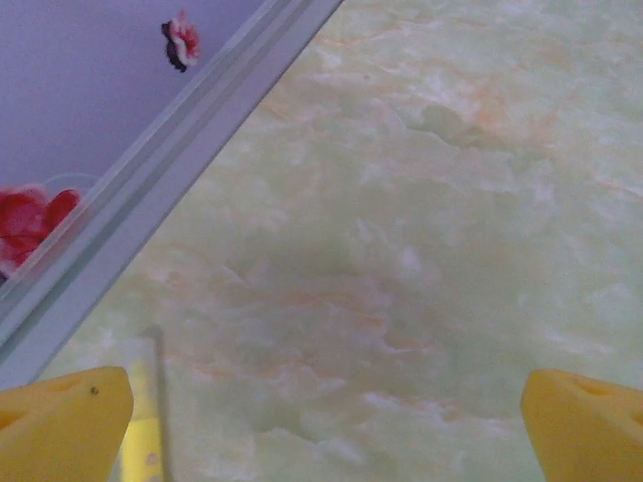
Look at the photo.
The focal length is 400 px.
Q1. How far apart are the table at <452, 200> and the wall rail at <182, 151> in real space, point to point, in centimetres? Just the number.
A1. 17.1

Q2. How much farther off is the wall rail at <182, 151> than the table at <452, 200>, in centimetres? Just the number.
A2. 3.5

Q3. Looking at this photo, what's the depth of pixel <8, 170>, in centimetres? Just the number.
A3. 22.8

